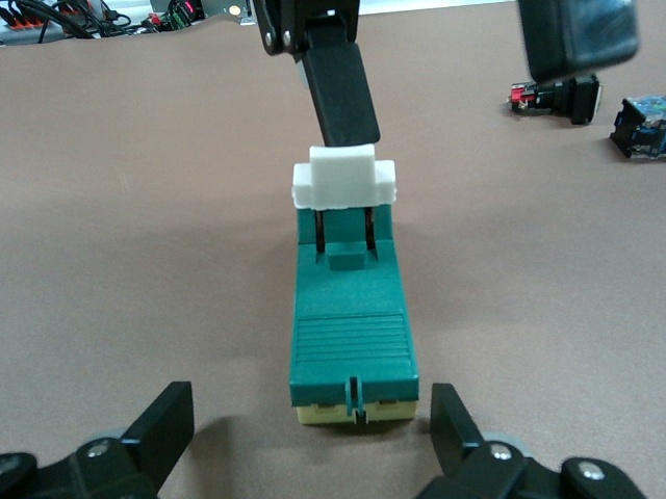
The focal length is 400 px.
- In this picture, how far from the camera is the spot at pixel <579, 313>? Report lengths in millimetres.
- Approximately 181mm.
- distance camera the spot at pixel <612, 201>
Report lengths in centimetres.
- Approximately 24.1cm.
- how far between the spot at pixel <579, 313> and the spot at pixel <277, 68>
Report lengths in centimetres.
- Approximately 40.7cm.
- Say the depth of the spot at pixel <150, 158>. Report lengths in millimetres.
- Approximately 317mm.
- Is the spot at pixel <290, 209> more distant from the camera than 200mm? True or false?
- True.
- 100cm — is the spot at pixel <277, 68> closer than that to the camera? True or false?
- True.
